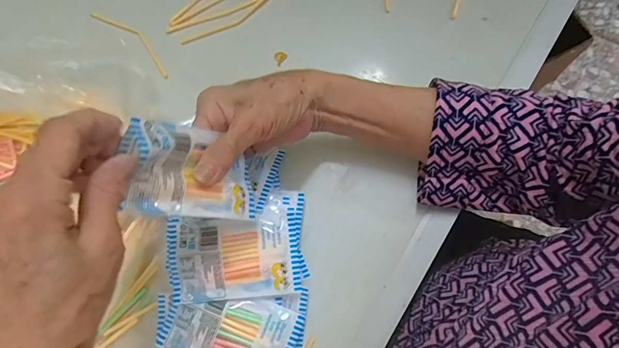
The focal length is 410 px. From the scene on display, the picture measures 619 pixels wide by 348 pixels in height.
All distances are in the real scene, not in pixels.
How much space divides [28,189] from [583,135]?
1.086 ft

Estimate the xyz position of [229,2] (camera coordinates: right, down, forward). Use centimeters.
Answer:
(-8.5, -18.1, 43.0)

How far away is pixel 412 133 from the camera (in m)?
0.32

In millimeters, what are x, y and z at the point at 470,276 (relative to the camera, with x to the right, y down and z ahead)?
(154, 98, 391)

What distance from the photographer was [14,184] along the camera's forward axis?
0.579 feet

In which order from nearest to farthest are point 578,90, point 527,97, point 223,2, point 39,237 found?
point 39,237 < point 527,97 < point 223,2 < point 578,90

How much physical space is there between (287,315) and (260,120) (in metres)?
0.16

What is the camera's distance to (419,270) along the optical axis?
1.154 ft

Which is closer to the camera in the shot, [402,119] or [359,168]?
[402,119]

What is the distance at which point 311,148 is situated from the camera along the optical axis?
38.2cm

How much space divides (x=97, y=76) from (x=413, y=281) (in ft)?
1.19

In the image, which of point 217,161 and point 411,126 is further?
point 411,126

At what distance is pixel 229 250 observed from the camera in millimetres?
334

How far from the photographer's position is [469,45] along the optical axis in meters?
0.40

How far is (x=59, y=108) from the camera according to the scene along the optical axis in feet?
1.19

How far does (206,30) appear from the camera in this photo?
1.404ft

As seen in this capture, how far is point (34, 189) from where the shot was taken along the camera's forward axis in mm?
179

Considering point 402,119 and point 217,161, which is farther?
point 402,119

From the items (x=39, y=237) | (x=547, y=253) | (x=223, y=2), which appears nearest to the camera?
(x=39, y=237)

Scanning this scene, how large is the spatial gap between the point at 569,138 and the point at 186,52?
0.36 m

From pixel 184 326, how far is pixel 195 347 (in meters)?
0.02

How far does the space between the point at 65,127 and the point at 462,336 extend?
29.8cm

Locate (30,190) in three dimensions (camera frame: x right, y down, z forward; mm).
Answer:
(-122, 7, 179)
